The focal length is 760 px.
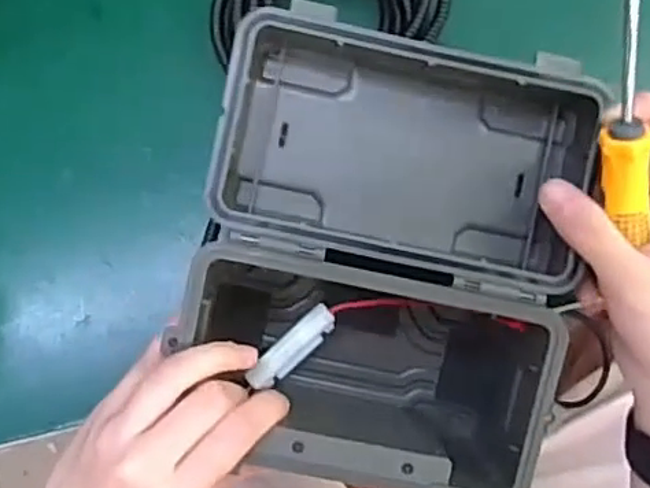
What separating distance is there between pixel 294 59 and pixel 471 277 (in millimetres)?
135

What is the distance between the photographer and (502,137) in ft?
1.244

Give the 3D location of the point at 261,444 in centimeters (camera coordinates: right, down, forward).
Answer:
(-3.0, 9.3, 35.0)

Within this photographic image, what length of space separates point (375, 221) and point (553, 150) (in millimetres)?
94

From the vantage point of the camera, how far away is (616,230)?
33.7cm

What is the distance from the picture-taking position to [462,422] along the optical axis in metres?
0.423

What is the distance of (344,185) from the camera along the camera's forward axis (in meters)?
0.380

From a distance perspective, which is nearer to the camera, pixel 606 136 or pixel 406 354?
pixel 606 136

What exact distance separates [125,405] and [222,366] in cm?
4.6

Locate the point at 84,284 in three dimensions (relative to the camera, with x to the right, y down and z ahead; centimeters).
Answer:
(-14.0, 2.4, 44.0)

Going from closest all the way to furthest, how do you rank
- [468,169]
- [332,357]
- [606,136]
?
[606,136]
[468,169]
[332,357]

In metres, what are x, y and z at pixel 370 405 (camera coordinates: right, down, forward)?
(0.026, 0.091, 0.430)

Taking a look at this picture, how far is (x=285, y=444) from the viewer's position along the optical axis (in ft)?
1.155

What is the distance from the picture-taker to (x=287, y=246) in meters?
0.343

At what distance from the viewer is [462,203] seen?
0.381 meters

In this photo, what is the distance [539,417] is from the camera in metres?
0.354

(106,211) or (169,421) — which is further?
(106,211)

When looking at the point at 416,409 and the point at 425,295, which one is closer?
the point at 425,295

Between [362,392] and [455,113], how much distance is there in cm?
16.2

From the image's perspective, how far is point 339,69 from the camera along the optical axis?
0.377 meters

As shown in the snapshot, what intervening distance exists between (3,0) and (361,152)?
0.262m

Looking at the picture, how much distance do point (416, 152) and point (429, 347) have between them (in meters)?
0.113

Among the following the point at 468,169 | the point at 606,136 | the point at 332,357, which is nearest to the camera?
the point at 606,136
